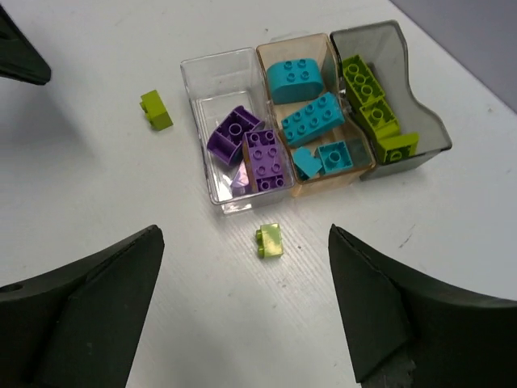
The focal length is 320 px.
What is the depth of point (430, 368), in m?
0.066
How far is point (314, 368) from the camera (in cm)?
31.3
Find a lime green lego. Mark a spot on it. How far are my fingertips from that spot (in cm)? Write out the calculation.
Where the fingertips would meet: pixel (245, 234), depth ~ 14.9 cm
Lime green lego: pixel (151, 104), depth ~ 35.0 cm
Ahead = object depth - fingertip depth = 35.0 - 14.9 = 20.1 cm
Right of the fingertips ~ -11.3 cm
Down from the fingertips ~ -12.1 cm
Distance = sqrt(ahead**2 + right**2 + down**2) = sqrt(20.1**2 + (-11.3)**2 + (-12.1)**2) = 26.0 cm
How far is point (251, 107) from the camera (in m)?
0.388
